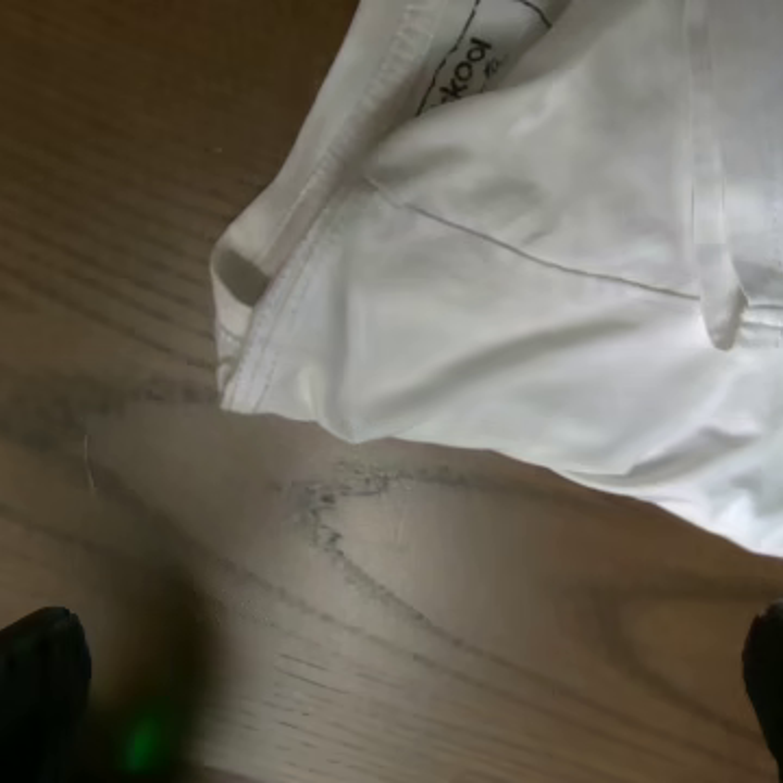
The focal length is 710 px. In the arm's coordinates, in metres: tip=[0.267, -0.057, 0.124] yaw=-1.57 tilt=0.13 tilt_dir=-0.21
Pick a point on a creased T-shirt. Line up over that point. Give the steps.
Creased T-shirt: at (627, 253)
Going straight down, the gripper lands at: (405, 378)
Error right in the image ~ 0.060 m
Error up in the image ~ 0.037 m
Image right, in the arm's axes = (cos(yaw), sin(yaw)) = (cos(-1.57), sin(-1.57)) = (0.001, -1.000)
Image up, in the arm's axes = (-sin(yaw), cos(yaw)) = (1.000, 0.001)
Move = error right * image right + error up * image up = 0.060 * (0.001, -1.000) + 0.037 * (1.000, 0.001) = (0.037, -0.060) m
New position = tip + move = (0.267, -0.057) + (0.037, -0.060) = (0.304, -0.117) m
Distance to move = sqrt(0.037**2 + (-0.060)**2) = 0.070 m
Lined up already (within 0.02 m)? 0.070 >= 0.02, so no
